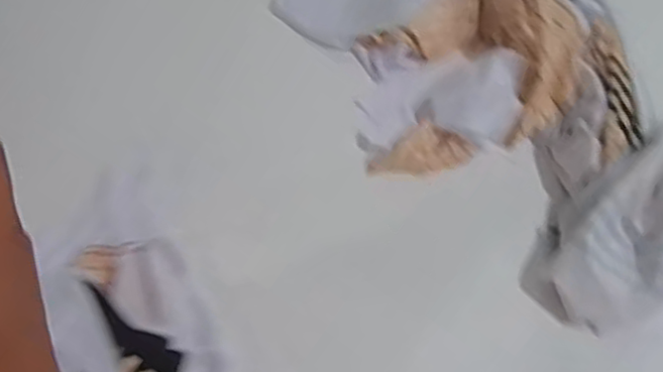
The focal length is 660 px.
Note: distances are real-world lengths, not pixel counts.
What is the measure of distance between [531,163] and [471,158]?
70 millimetres

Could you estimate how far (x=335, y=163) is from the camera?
33.30 inches

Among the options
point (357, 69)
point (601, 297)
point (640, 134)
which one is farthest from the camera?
point (357, 69)

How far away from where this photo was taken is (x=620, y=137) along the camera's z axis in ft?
2.750

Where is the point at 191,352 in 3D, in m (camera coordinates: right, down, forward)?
(-0.146, 0.172, 0.658)

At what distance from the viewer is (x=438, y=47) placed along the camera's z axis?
917 mm

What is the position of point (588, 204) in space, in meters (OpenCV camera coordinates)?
(0.291, 0.025, 0.820)

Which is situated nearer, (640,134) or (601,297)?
(601,297)

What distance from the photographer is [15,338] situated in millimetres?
263

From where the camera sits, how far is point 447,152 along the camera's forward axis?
33.63 inches

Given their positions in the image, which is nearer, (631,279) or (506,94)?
(631,279)

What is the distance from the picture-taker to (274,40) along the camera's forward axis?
3.015 feet

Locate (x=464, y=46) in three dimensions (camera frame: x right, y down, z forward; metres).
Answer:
(0.170, -0.181, 0.951)

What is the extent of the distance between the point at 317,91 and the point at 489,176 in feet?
0.798

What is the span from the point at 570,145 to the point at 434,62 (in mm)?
199

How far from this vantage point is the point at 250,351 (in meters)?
0.694

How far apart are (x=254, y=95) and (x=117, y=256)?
11.26 inches

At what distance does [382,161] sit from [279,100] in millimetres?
156

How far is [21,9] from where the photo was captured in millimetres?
1062

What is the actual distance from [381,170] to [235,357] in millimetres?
298

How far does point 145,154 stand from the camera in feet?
2.666

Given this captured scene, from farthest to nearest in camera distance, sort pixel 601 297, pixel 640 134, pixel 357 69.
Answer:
pixel 357 69, pixel 640 134, pixel 601 297
